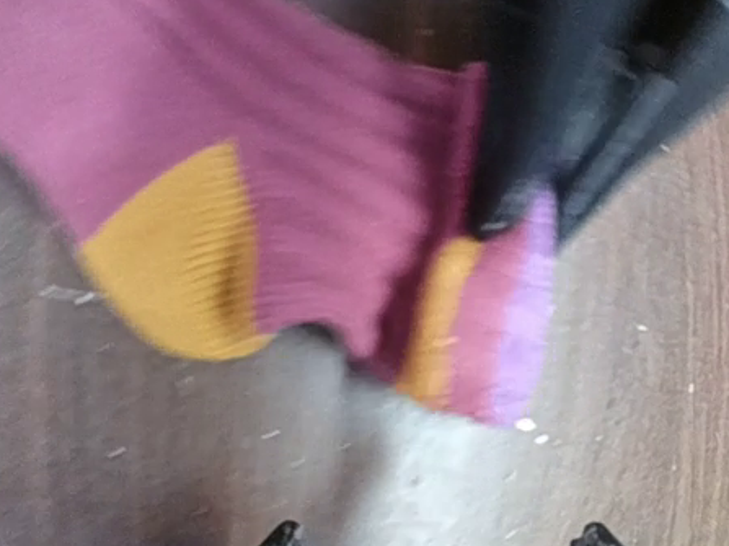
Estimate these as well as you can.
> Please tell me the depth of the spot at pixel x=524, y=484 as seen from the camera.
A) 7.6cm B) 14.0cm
B)
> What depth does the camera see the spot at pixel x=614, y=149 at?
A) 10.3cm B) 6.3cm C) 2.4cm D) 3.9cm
A)
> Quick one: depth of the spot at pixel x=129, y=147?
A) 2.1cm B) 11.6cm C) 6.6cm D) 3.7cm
B)
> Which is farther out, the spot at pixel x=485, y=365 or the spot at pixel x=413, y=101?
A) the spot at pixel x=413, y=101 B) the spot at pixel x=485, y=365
A)
